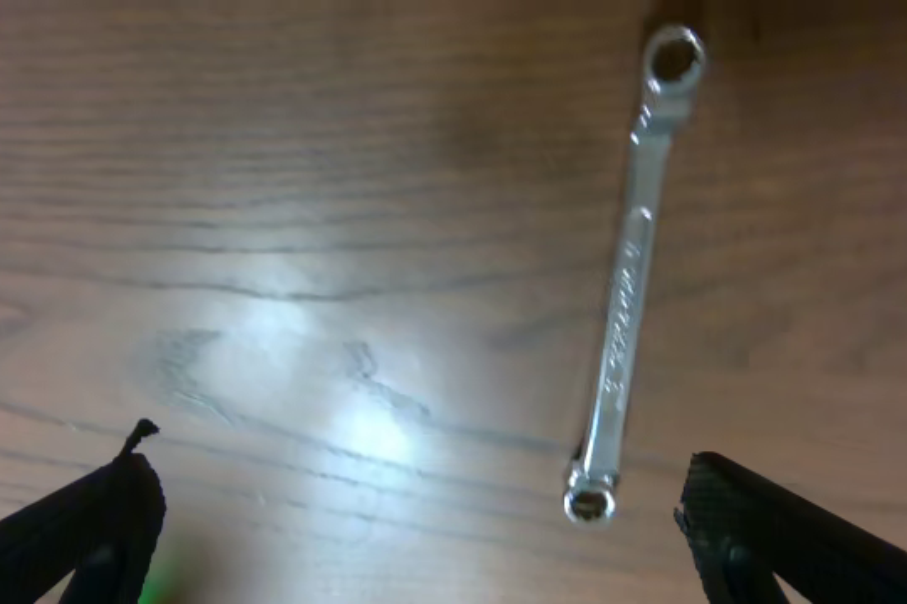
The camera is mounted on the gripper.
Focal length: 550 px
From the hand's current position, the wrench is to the right.
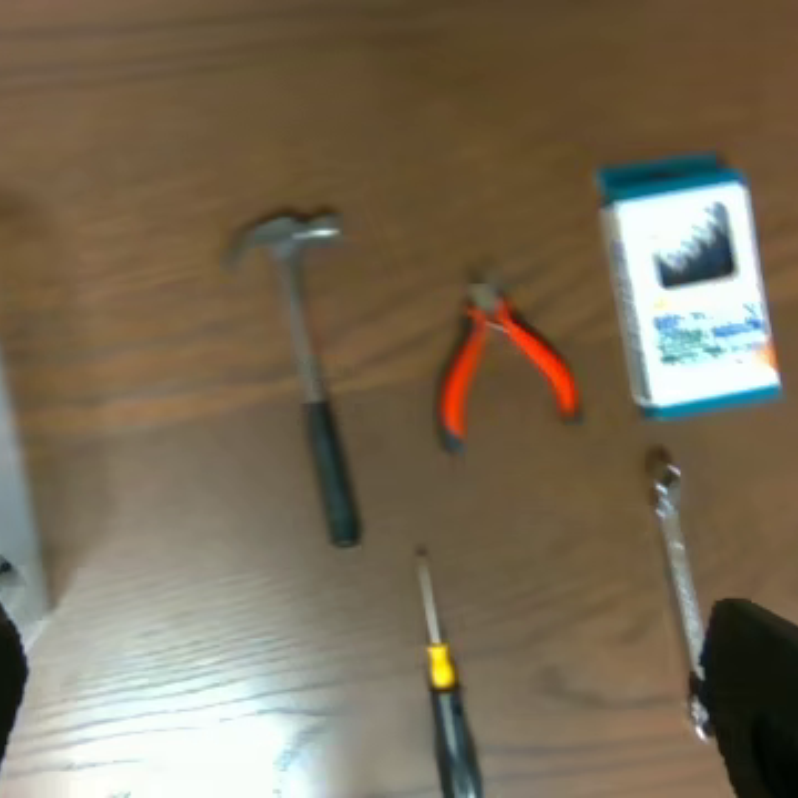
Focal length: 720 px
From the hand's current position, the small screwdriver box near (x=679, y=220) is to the right.
